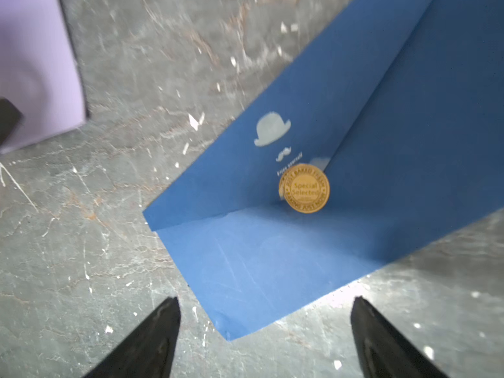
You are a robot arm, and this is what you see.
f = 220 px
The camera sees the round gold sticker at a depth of 12 centimetres.
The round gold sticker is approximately 3 centimetres in width.
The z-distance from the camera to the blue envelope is 10 centimetres.
